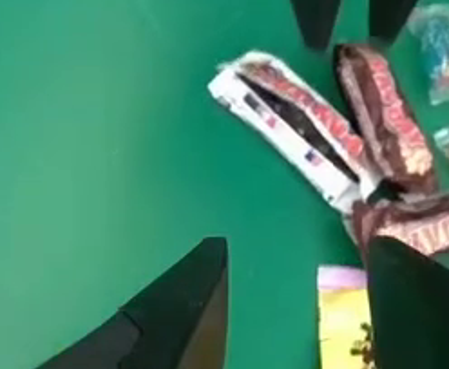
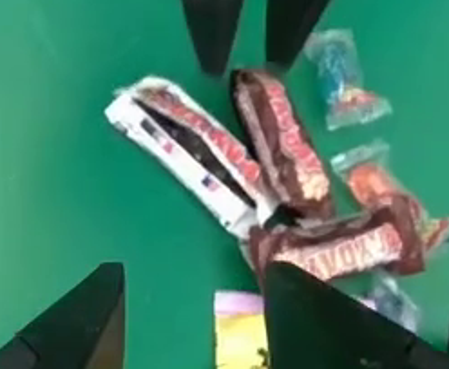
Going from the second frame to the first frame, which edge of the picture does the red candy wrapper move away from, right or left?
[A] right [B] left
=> [B]
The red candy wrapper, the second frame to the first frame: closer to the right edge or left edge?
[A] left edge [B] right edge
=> [B]
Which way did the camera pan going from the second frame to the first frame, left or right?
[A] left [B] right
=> [A]
